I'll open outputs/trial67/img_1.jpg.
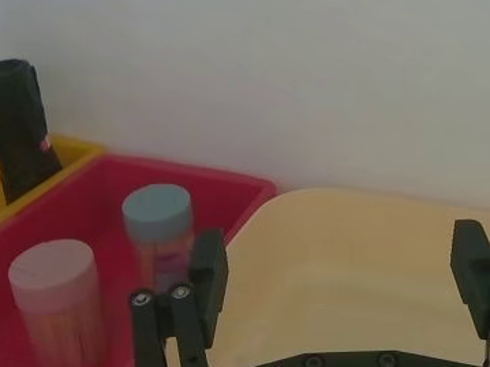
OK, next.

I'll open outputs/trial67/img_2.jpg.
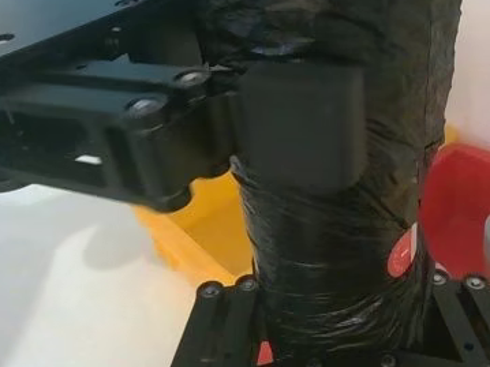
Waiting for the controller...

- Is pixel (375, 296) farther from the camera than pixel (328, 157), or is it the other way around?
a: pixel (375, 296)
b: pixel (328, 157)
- a
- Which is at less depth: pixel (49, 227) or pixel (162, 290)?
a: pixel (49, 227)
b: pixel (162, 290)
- b
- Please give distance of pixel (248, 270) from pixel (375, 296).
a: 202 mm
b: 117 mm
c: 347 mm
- c
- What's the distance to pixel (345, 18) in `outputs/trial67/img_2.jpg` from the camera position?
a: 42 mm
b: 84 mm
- b
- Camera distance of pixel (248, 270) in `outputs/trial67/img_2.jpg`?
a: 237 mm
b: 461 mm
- b
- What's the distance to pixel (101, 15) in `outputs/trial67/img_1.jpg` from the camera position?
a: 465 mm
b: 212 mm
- a
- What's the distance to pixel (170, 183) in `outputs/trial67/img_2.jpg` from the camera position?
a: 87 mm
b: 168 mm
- a
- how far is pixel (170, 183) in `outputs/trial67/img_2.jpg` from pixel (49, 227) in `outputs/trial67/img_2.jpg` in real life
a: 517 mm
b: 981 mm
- a
